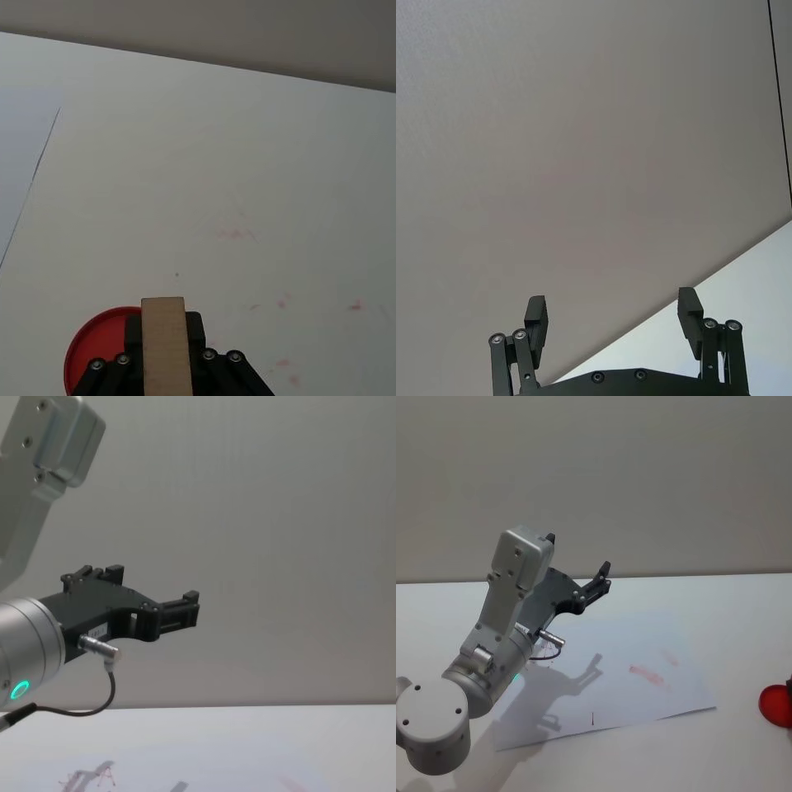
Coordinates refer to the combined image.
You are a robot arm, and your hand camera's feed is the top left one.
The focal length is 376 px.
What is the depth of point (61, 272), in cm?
23.3
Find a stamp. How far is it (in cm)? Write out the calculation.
Location: (166, 348)
Endpoints: (143, 350), (189, 348)
Span in pixels = sqrt((189 - 143)^2 + (350 - 348)^2) = 46 px
Physical span: about 1.7 cm
Distance from the camera = focal length * physical span / span in pixels = 376 * 1.7 / 46 = 13.9 cm
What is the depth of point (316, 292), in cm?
23.2
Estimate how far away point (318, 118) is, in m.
0.302
